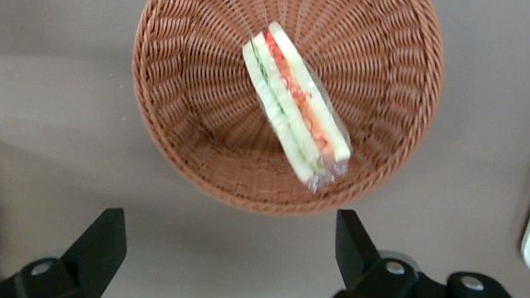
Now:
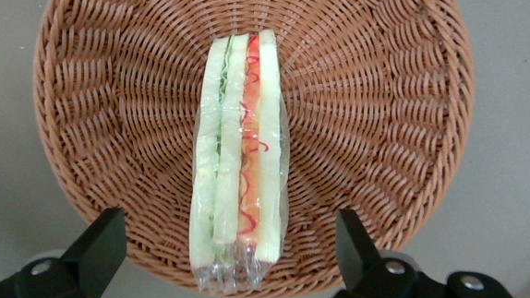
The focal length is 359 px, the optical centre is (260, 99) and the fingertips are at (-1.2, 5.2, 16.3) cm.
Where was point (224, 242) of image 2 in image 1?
[314, 159]
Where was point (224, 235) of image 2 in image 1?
[312, 156]
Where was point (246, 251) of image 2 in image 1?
[329, 158]
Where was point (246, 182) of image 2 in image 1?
[308, 121]
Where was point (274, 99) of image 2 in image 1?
[300, 63]
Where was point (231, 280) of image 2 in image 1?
[330, 178]
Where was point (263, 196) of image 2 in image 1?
[323, 123]
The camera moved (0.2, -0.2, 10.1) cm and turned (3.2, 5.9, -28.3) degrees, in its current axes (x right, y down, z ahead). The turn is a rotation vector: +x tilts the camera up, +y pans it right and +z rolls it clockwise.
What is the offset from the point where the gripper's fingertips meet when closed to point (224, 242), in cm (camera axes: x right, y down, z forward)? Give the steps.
Same point in image 1: (314, 159)
Lens distortion: small
With the camera's turn undone = (314, 159) rotated by (-3.2, -5.9, 28.3) degrees = (239, 188)
Shift in y = 188 − 242 = -54 px
Pixels from centre = 188 − 99 = 89 px
Depth = (focal length × move down − pixels from centre × move ahead) ÷ shift = (359 × (-0.2) − 89 × 10.1) ÷ (-54) = (-71.8 − 898.9) ÷ (-54) = -970.7 ÷ (-54) = 18.0 cm
Right of the camera = (x − centre x) × depth ÷ focal length = (224 − 260) × 18.0 ÷ 359 = -1.8 cm
Down from the camera = (y − centre y) × depth ÷ focal length = (242 − 99) × 18.0 ÷ 359 = 7.2 cm
From the fingertips = (right, down, depth) − fingertips = (-1.8, 7.2, 18.0) − (-1.2, 5.2, 16.3) = (-0.6, 2.0, 1.7) cm
Between the fingers? no
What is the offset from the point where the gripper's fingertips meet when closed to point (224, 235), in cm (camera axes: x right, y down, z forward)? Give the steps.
Same point in image 1: (312, 156)
Lens distortion: small
With the camera's turn undone = (312, 156) rotated by (-3.2, -5.9, 28.3) degrees = (238, 185)
Shift in y = 185 − 235 = -50 px
Pixels from centre = 185 − 99 = 86 px
Depth = (focal length × move down − pixels from centre × move ahead) ÷ shift = (359 × (-0.2) − 86 × 10.1) ÷ (-50) = (-71.8 − 868.6) ÷ (-50) = -940.4 ÷ (-50) = 18.8 cm
Right of the camera = (x − centre x) × depth ÷ focal length = (224 − 260) × 18.8 ÷ 359 = -1.9 cm
Down from the camera = (y − centre y) × depth ÷ focal length = (235 − 99) × 18.8 ÷ 359 = 7.1 cm
From the fingertips = (right, down, depth) − fingertips = (-1.9, 7.1, 18.8) − (-1.2, 5.2, 16.3) = (-0.7, 1.9, 2.5) cm
Between the fingers? no
